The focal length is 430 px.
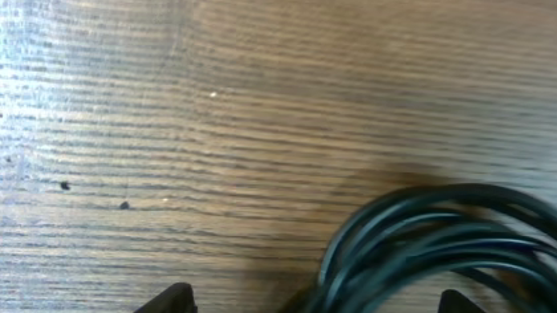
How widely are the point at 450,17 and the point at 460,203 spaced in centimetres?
5.8

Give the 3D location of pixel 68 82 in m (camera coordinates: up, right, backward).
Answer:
(0.020, -0.057, -0.125)

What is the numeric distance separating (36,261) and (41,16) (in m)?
0.068

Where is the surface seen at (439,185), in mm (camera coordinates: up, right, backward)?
(-9, 52, -133)

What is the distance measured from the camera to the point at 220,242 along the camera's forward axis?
0.426 ft

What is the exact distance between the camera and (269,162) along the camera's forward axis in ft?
0.424

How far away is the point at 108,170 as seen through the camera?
12.7 cm

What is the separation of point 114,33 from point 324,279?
0.092 meters

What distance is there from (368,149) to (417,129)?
0.017 m

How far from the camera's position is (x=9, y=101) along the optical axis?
124 millimetres

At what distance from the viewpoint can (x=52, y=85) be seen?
0.408 feet

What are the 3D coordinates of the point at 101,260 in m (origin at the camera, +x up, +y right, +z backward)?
(-0.030, -0.050, -0.128)

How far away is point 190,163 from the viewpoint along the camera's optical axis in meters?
0.128

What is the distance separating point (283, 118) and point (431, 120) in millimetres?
47

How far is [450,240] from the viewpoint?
12.5 cm

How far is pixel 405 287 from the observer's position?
134 mm

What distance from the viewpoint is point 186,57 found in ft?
0.414

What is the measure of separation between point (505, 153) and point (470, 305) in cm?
7.2
